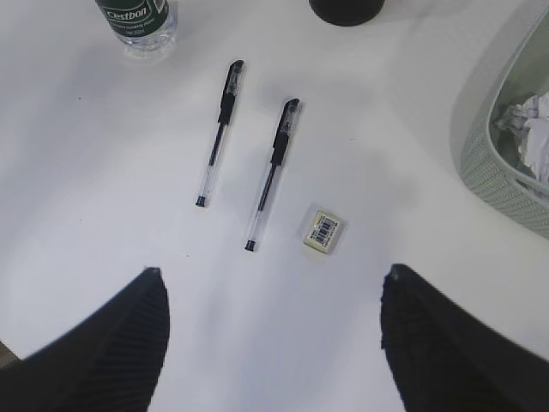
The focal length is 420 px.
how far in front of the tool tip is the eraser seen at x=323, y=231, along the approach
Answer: 8.3in
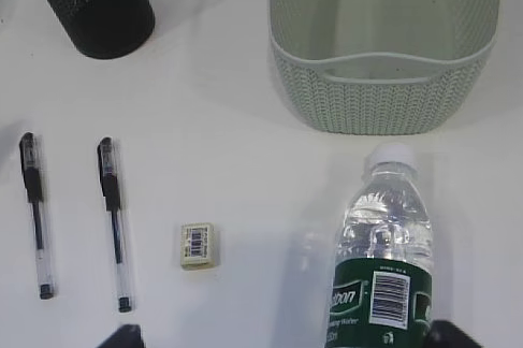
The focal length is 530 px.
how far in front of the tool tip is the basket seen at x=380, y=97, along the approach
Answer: 10.2in
